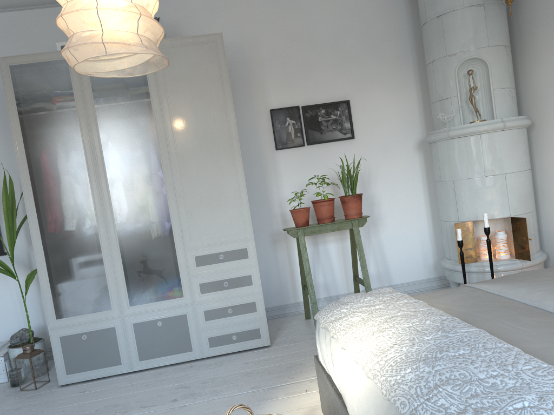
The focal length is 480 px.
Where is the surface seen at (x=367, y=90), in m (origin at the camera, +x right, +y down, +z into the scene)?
(0.78, -1.08, 4.11)

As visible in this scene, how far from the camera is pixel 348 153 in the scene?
13.5ft

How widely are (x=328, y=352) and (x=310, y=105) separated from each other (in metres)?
2.63

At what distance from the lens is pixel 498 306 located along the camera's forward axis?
179cm

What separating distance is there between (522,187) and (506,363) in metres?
2.71

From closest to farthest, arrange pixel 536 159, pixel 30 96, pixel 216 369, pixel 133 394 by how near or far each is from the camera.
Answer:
pixel 133 394 < pixel 216 369 < pixel 536 159 < pixel 30 96

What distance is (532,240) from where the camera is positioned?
3.57 meters

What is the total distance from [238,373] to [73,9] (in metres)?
2.23

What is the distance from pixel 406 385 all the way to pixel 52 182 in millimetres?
5505

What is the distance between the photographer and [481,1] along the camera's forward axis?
11.3ft

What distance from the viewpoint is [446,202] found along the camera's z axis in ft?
12.3

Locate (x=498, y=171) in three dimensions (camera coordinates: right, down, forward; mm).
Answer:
(1603, -329, 3478)

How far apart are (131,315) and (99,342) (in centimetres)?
28

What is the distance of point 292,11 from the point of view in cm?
400

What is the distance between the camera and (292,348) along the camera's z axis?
3255 millimetres

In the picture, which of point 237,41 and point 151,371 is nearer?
point 151,371

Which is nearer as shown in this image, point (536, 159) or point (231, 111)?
point (231, 111)

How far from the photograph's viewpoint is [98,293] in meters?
5.51

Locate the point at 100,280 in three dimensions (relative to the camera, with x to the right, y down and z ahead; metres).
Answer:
(-2.02, 0.74, 5.51)

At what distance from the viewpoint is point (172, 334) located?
3.27 meters

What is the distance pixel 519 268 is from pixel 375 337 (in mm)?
2428

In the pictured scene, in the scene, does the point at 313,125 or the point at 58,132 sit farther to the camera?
the point at 58,132

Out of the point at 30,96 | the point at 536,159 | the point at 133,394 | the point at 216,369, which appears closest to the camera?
the point at 133,394
